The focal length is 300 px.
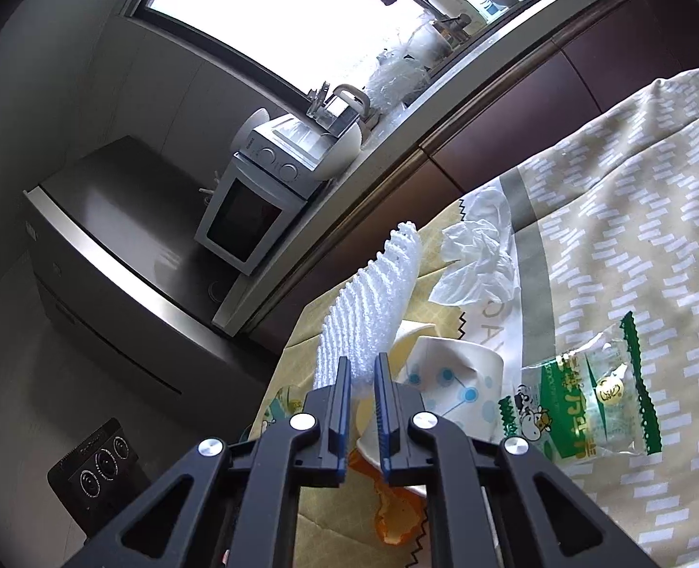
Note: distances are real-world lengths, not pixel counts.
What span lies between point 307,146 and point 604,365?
0.86 metres

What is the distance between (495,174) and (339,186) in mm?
288

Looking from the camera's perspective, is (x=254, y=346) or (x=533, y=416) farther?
(x=254, y=346)

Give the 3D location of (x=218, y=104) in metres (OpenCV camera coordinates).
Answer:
(-0.514, -0.702, 0.922)

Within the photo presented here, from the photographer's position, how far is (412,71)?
0.73m

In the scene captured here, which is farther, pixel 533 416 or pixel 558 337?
pixel 558 337

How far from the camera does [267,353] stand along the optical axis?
0.93 metres

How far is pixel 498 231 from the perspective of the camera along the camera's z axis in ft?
0.70

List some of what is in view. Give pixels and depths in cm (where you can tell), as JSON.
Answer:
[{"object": "paper cup", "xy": [446, 383], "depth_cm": 13.3}, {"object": "beige patterned cloth", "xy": [648, 248]}, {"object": "white foam fruit net", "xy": [371, 306]}, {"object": "microwave", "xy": [255, 209], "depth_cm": 80.3}, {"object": "crumpled white tissue", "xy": [478, 257], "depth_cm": 19.3}]

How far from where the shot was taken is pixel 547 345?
13.4cm

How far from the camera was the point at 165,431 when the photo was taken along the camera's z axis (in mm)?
1235

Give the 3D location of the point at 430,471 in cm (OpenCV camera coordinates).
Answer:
(2.0, 4.7, 6.2)

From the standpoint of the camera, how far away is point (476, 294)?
0.612 ft

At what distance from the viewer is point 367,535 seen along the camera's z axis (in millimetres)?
142

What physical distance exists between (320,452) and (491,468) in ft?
0.15

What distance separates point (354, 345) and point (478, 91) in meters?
0.47

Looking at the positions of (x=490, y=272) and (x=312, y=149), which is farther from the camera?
(x=312, y=149)

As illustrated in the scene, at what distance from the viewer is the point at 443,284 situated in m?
0.21
